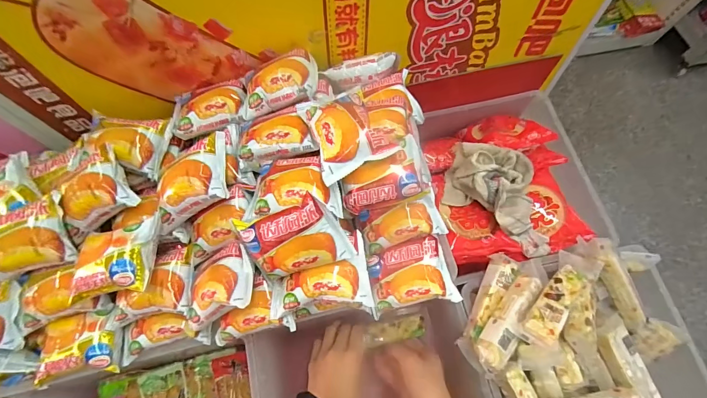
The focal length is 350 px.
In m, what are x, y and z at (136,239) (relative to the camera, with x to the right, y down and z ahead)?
(-0.211, 0.039, 0.337)

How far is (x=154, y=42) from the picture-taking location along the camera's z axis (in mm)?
362

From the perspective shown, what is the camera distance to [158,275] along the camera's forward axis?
0.357 meters

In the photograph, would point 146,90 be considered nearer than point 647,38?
Yes

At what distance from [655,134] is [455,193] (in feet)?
5.299

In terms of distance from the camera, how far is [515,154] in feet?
1.768

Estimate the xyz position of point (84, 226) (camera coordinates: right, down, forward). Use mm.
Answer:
(-277, 28, 358)

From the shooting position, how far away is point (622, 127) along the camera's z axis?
145.6 centimetres

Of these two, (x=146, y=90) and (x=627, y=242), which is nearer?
(x=146, y=90)

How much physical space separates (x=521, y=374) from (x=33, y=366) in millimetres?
560

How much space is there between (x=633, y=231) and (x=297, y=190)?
1588 millimetres

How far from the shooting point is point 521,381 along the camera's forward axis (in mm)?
441

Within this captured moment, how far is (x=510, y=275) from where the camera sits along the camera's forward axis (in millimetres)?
486

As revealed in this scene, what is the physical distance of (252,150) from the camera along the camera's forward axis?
1.230 ft

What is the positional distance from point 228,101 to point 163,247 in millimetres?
182

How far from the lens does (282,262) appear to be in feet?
1.091

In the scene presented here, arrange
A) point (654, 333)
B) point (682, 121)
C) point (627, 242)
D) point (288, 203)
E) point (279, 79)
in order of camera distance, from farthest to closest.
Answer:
point (682, 121) → point (627, 242) → point (654, 333) → point (279, 79) → point (288, 203)

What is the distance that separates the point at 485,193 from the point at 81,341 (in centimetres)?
51.8

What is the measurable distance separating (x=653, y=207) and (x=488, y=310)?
4.629 ft

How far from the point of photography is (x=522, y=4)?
0.449m

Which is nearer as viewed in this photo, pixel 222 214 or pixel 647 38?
pixel 222 214

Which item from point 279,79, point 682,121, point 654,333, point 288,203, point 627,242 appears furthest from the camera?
point 682,121

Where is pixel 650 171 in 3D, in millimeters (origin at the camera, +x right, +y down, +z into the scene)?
(1213, -111, 1419)
